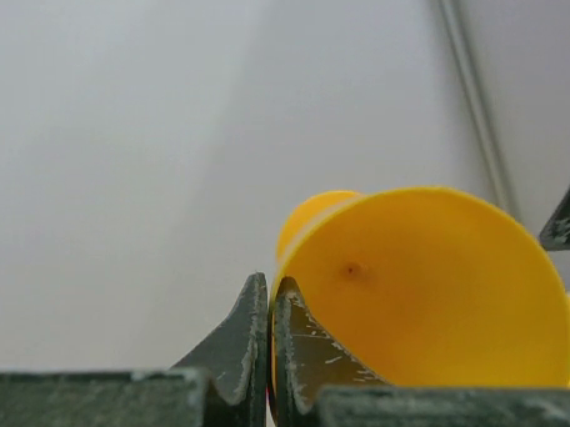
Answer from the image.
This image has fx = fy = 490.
Question: Which one is farther, camera-wise: point column 45, row 24 or point column 401, row 124?
Answer: point column 401, row 124

Question: point column 321, row 244 vs point column 141, row 234, which is further away
Answer: point column 141, row 234

Question: Estimate how far from the lens point column 226, row 206 is. Answer in cm.
Answer: 63.3

